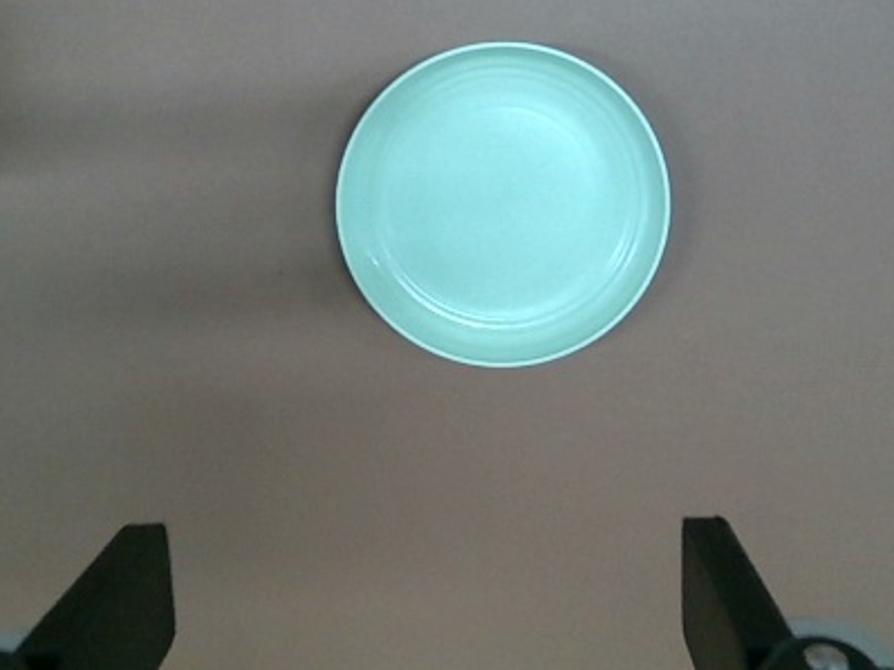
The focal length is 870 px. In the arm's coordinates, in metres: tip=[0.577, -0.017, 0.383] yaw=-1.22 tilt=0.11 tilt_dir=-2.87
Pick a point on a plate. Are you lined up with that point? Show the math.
Plate: at (503, 191)
Spot straight below the gripper: (480, 157)
Offset right in the image ≈ 0.012 m
Offset up in the image ≈ -0.022 m
Image right, in the arm's axes = (cos(yaw), sin(yaw)) = (cos(-1.22), sin(-1.22)) = (0.344, -0.939)
Image up, in the arm's axes = (-sin(yaw), cos(yaw)) = (0.939, 0.344)
Move = offset right × image right + offset up × image up = 0.012 × (0.344, -0.939) + (-0.022) × (0.939, 0.344) = (-0.017, -0.019) m
New position = tip + move = (0.577, -0.017) + (-0.017, -0.019) = (0.560, -0.036) m
Length of the move = √((-0.017)² + (-0.019)²) = 0.025 m
Lined up (within 0.02 m)? 0.025 ≥ 0.02, so no
